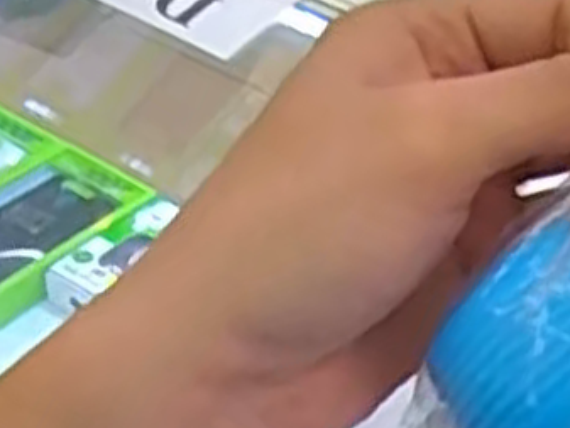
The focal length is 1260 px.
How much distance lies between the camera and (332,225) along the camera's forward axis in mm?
242

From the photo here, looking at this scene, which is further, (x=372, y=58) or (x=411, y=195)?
(x=372, y=58)

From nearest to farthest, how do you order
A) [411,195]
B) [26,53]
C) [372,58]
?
[411,195], [372,58], [26,53]

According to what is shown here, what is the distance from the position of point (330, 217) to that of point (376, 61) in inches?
1.71

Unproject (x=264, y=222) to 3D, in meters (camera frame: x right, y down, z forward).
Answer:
(-0.004, 0.002, 0.247)

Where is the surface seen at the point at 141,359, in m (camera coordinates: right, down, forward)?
(-0.029, 0.030, 0.254)

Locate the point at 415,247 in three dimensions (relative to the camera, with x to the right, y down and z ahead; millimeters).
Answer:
(25, 7, 245)

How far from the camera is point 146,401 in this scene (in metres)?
0.26

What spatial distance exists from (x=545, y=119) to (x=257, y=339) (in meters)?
0.07

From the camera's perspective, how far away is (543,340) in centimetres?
23.1

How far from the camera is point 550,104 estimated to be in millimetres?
245

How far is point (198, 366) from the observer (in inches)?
9.93

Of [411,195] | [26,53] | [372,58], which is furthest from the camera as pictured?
[26,53]

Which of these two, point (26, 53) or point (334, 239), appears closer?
point (334, 239)

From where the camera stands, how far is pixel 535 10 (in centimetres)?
28.2

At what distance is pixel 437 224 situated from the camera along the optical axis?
0.803ft

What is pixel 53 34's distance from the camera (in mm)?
1128

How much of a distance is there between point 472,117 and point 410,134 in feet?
0.04

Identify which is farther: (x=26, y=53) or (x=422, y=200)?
(x=26, y=53)

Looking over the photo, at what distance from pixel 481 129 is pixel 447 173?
0.034ft

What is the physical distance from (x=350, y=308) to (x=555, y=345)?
0.04m

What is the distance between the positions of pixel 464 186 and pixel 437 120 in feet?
0.05

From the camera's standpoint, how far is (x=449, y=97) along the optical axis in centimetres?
24.1
